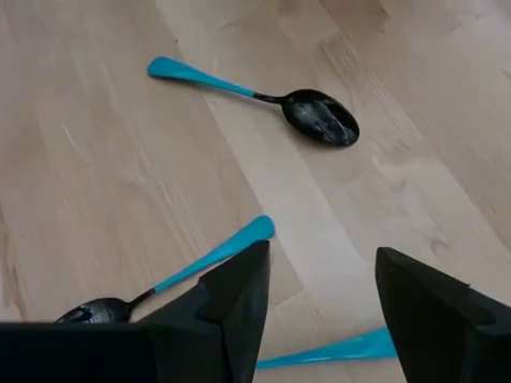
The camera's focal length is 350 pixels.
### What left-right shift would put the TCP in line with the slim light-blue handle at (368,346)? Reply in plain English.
38 millimeters right to line up with the slim light-blue handle at (368,346).

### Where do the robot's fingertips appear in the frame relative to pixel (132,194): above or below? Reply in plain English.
In the frame, the robot's fingertips are below pixel (132,194).

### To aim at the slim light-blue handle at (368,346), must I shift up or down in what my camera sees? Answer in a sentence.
Head down to aim at the slim light-blue handle at (368,346).

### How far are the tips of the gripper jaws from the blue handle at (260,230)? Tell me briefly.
151 millimeters.

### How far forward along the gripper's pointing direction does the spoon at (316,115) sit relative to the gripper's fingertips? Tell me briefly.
That'd be 183 millimeters.

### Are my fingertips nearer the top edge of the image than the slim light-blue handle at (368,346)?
Yes.

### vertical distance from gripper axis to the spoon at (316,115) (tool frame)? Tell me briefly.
You need 18 millimeters up.

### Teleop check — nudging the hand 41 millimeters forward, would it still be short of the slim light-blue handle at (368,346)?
yes

